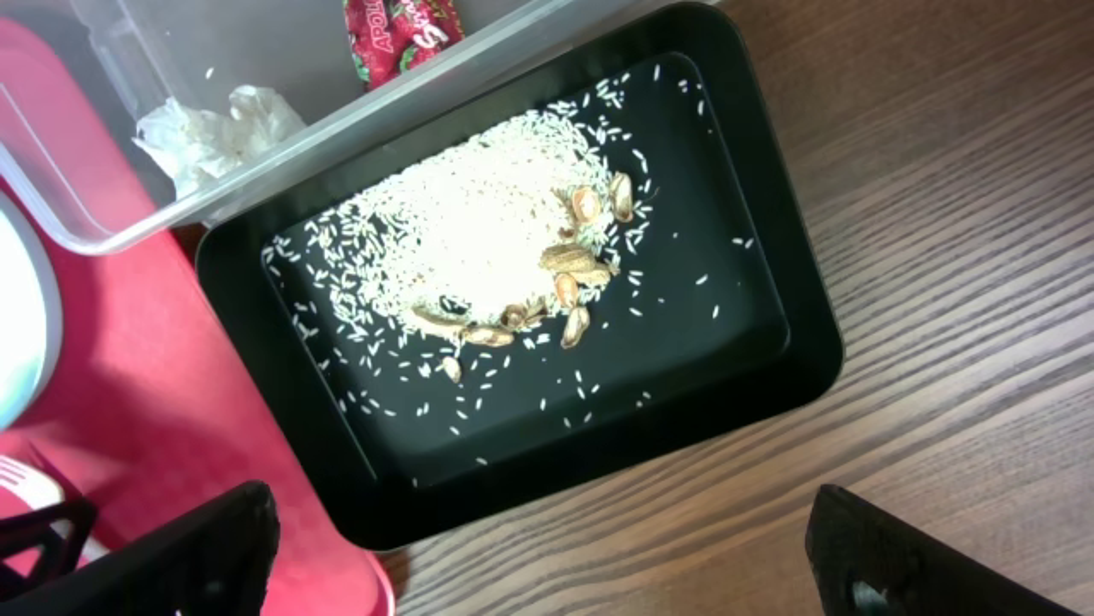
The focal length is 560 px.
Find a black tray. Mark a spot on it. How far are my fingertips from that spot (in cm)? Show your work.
Where the fingertips would meet: pixel (540, 510), depth ≈ 9.5 cm
Black tray: pixel (739, 367), depth ≈ 29.5 cm
Ahead = object depth - fingertip depth = 29.5 - 9.5 = 20.0 cm
Right of the fingertips ≈ 10.6 cm
Down from the fingertips ≈ -0.3 cm
Distance = sqrt(ahead^2 + right^2 + down^2) = sqrt(20.0^2 + 10.6^2 + (-0.3)^2) = 22.6 cm
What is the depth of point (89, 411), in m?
0.329
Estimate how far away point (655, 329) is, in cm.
29.3
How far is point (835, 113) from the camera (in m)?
0.266
